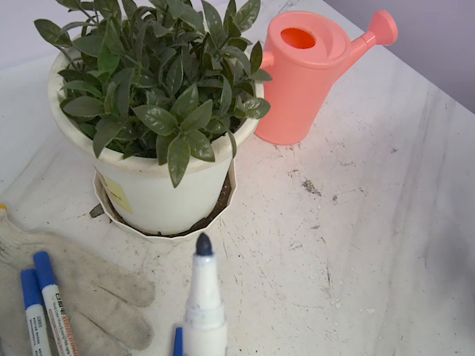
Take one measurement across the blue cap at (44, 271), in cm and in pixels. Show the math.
Physical size ≈ 3.3 cm
Edges: (39, 252), (48, 285)
Apparent size = sqrt((48 - 39)^2 + (285 - 252)^2) = 34 px
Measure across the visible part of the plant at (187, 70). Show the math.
Physical size ≈ 13.9 cm
Edges: (64, 92), (262, 57)
Apparent size = sqrt((262 - 64)^2 + (92 - 57)^2) = 201 px
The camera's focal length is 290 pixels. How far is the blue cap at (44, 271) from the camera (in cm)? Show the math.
Depth = focal length * physical size / apparent size = 290 * 3.3 / 34 = 28.1 cm
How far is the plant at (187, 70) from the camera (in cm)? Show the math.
Depth = focal length * physical size / apparent size = 290 * 13.9 / 201 = 20.1 cm
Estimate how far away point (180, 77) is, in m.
0.195
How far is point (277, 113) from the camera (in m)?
0.364
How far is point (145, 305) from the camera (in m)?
0.285
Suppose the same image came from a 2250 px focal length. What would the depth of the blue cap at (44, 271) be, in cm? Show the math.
Depth = focal length * physical size / apparent size = 2250 * 3.3 / 34 = 218.4 cm
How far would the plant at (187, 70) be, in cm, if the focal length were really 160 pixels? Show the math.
Depth = focal length * physical size / apparent size = 160 * 13.9 / 201 = 11.1 cm
